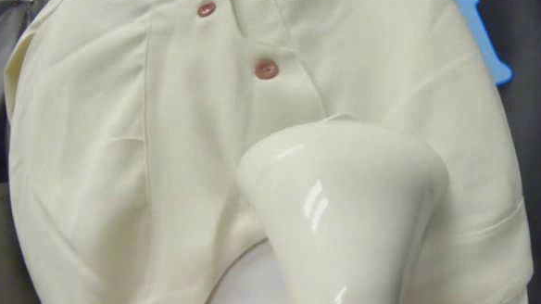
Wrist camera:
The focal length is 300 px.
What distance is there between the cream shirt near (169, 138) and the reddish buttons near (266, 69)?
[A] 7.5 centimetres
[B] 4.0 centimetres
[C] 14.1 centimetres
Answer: A
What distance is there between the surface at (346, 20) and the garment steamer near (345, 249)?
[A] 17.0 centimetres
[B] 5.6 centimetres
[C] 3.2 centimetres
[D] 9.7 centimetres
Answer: A
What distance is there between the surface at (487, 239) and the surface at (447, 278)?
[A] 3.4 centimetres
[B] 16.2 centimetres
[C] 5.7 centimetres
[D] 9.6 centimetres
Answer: A
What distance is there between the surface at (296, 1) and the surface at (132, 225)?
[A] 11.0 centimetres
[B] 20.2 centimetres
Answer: B
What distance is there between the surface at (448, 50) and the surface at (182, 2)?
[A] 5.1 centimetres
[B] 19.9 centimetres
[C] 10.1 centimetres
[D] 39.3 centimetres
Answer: B
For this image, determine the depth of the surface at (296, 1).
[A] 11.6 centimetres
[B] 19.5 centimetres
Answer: B
